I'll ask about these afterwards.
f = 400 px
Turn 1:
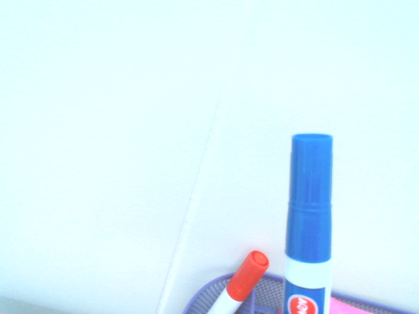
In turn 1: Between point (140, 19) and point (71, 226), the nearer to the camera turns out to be point (140, 19).
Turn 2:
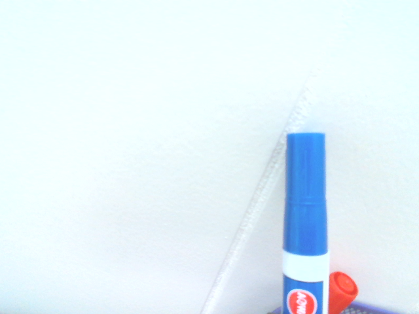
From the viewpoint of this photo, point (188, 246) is 20.9 cm away.
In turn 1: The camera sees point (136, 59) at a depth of 21.2 cm.
